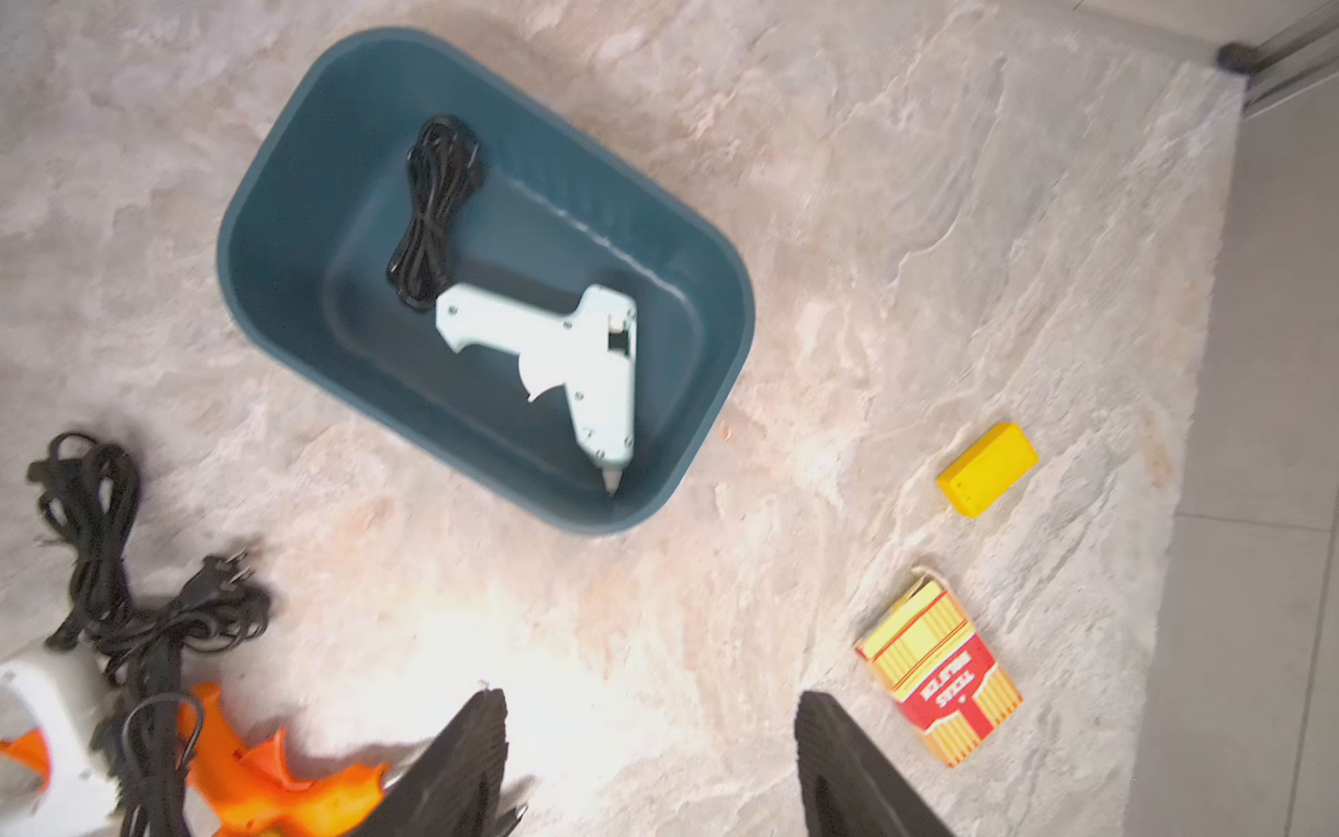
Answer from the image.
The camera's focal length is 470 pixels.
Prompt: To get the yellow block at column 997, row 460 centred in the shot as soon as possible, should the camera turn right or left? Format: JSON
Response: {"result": "right"}

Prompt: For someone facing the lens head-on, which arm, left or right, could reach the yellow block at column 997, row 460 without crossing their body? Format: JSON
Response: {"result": "left"}

